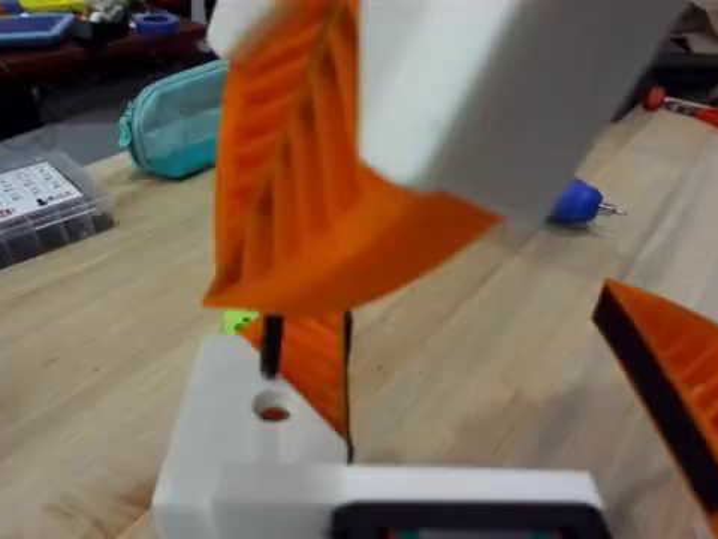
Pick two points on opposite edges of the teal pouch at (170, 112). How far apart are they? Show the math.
Real size ≈ 11.1 cm
Edges: (163, 176), (175, 74)
Apparent size = √((175 − 163)² + (176 − 74)²) = 103 px
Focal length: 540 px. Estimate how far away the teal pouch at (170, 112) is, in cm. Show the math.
Depth = focal length × real size ÷ apparent size = 540 × 11.1 ÷ 103 = 58.2 cm
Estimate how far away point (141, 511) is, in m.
0.30
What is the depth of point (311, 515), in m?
0.08
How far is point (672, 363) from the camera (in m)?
0.13
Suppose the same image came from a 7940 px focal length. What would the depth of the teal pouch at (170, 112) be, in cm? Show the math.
Depth = focal length × real size ÷ apparent size = 7940 × 11.1 ÷ 103 = 855.7 cm
